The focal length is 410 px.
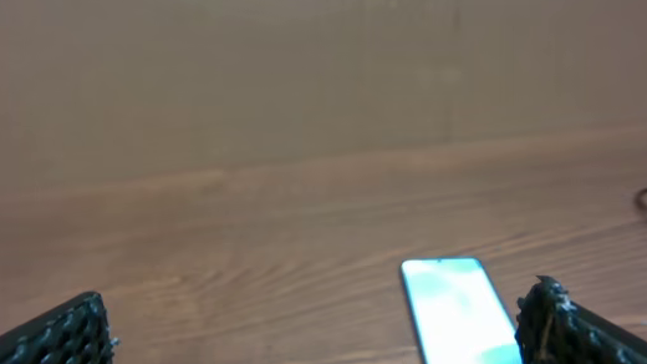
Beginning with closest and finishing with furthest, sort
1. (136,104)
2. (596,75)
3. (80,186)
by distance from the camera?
(136,104)
(80,186)
(596,75)

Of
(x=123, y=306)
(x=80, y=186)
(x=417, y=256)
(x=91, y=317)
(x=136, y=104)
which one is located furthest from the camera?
(x=80, y=186)

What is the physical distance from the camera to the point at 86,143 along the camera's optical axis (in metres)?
0.545

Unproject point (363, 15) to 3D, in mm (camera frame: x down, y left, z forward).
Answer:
(-224, -54, 540)

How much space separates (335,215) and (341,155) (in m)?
0.165

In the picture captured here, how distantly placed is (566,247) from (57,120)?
2.064 ft

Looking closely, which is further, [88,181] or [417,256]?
[88,181]

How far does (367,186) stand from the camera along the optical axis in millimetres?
539

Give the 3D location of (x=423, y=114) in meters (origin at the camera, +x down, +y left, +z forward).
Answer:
(-0.104, -0.152, 0.622)

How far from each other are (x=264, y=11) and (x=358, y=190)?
0.859 feet

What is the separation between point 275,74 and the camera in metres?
0.553

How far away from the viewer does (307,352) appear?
1.041ft

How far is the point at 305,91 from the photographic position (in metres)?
0.572

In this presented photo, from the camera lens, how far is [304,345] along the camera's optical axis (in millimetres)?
323

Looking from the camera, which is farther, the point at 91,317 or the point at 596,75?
the point at 596,75

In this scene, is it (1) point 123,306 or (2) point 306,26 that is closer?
(1) point 123,306

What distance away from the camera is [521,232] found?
0.439 meters

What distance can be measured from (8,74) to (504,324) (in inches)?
24.40

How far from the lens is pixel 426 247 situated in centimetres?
42.5

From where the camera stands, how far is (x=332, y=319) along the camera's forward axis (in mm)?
345

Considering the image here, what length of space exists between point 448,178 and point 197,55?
0.371 metres

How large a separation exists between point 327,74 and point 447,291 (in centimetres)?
33.7

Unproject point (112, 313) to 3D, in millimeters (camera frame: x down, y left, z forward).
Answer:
(119, 192, 359)
